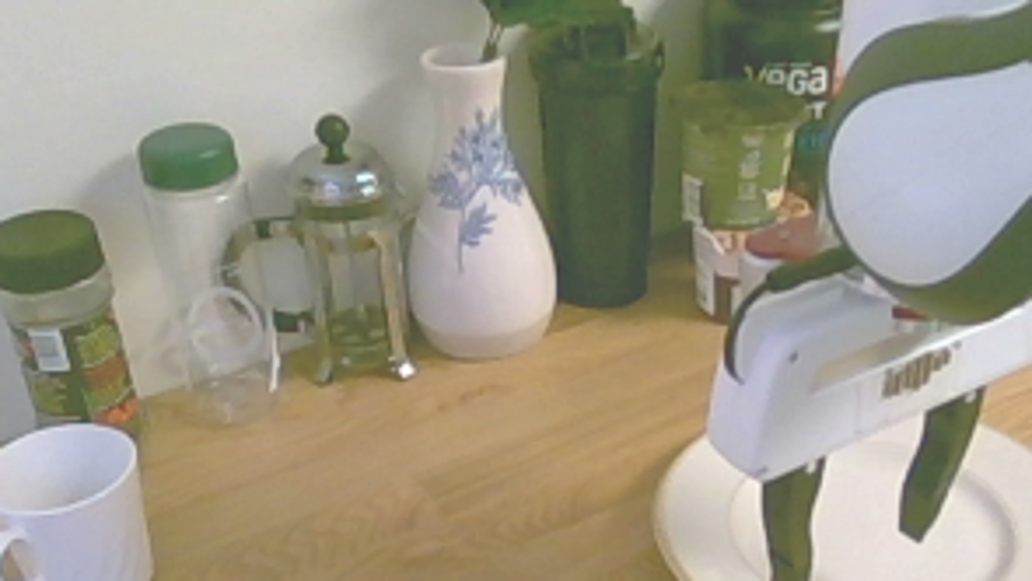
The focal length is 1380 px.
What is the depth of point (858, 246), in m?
0.46
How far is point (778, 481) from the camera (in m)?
0.65
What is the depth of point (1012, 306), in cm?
44.3
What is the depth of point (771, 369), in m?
0.57
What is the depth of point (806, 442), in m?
0.61
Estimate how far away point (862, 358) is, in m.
0.61
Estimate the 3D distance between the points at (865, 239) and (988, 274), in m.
0.04
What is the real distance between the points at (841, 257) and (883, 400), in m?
0.08
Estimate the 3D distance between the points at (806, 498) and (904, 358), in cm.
7.9
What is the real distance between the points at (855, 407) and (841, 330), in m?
0.05
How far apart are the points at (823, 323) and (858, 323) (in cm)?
2.1
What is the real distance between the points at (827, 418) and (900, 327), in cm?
5.1
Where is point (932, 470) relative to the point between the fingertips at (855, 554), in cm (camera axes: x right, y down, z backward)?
3.8, -4.4, 1.0
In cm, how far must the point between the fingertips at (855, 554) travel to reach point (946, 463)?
6.6
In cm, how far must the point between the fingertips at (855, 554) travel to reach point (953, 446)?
7.5
